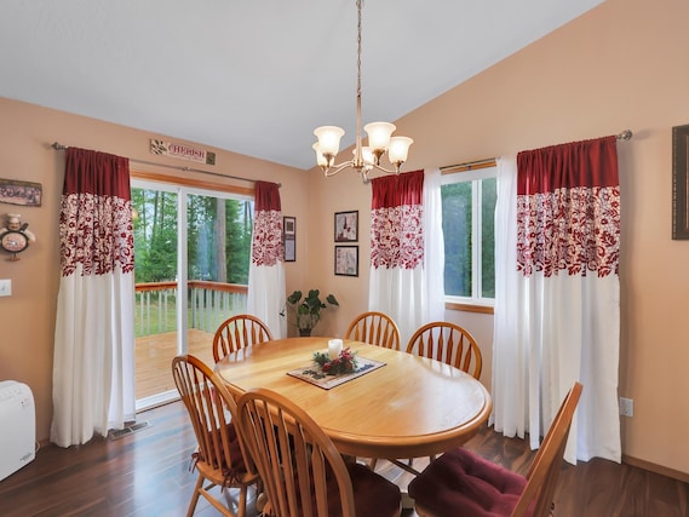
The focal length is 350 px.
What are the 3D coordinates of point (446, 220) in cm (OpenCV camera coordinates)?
(92, -34, 329)

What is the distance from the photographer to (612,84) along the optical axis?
244 centimetres

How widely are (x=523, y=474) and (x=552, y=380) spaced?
25.8 inches

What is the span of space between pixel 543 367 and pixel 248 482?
2.15 m

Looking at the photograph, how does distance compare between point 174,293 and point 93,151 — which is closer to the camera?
point 93,151

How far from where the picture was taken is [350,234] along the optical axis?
3.88 meters

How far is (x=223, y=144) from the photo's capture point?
3351 millimetres

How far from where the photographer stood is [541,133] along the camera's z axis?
2699 millimetres

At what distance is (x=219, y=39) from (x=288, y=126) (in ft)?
3.75

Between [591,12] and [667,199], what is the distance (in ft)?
4.47

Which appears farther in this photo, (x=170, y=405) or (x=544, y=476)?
(x=170, y=405)

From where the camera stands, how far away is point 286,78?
2606 millimetres

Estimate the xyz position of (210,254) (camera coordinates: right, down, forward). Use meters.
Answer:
(-1.36, -0.04, 3.51)

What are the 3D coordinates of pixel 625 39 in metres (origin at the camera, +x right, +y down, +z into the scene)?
(1.82, -1.42, 2.38)

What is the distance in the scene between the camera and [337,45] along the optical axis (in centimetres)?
237

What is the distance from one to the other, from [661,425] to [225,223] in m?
3.76

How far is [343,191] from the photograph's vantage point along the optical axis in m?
3.94

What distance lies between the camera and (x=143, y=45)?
81.0 inches

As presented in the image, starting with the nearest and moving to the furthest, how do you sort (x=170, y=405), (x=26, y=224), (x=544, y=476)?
(x=544, y=476), (x=26, y=224), (x=170, y=405)

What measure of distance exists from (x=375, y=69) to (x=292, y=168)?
169 centimetres

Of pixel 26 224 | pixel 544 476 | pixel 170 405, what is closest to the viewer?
pixel 544 476

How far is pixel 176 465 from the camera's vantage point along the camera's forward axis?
2.26 metres

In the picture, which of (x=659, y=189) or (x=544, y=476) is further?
(x=659, y=189)
